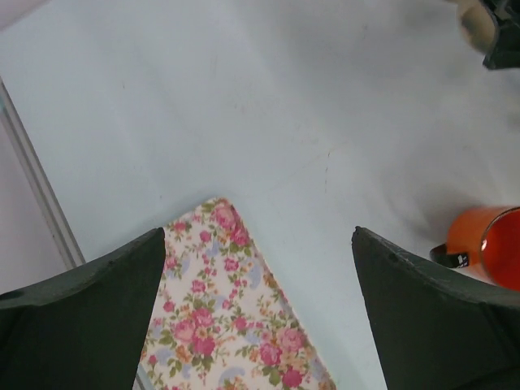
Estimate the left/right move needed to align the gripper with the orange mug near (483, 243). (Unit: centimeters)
right by 21.3
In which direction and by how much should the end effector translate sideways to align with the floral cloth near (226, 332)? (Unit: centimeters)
left by 4.6
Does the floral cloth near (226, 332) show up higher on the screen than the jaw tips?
no
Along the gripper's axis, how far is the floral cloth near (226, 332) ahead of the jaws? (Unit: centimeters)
4.5
